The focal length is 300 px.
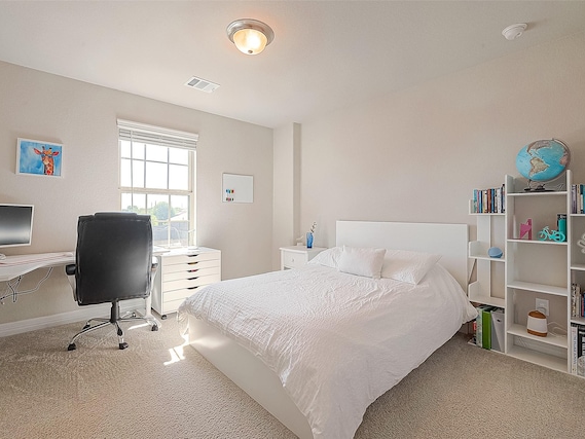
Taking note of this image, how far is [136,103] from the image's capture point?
352 cm

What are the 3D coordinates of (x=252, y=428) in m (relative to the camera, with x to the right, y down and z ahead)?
(-0.22, 1.16, 1.65)

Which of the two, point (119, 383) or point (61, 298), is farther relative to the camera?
point (61, 298)

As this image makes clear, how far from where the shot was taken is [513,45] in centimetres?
254

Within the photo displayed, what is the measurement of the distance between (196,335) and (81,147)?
238cm

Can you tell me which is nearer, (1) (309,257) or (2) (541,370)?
(2) (541,370)

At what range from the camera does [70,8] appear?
6.63 feet

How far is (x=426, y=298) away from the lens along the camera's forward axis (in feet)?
7.69

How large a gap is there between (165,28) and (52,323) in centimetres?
302

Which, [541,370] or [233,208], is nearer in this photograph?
[541,370]

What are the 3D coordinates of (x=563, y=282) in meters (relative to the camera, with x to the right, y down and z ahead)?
(2.17, 0.50, 2.45)

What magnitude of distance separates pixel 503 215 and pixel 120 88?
13.6 ft

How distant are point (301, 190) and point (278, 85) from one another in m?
1.70

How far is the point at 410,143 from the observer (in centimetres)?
335

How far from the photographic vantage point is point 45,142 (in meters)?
2.96

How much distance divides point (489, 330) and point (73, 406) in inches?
123

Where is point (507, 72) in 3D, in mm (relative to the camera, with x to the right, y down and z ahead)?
(1897, -1300, 2692)

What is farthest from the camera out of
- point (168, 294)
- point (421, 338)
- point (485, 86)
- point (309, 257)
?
point (309, 257)

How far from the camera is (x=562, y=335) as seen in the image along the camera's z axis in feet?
7.98

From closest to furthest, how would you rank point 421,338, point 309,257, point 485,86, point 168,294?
point 421,338 → point 485,86 → point 168,294 → point 309,257

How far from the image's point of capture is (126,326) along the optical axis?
3.05m

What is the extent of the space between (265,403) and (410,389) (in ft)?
3.20

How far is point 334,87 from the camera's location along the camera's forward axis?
11.0ft
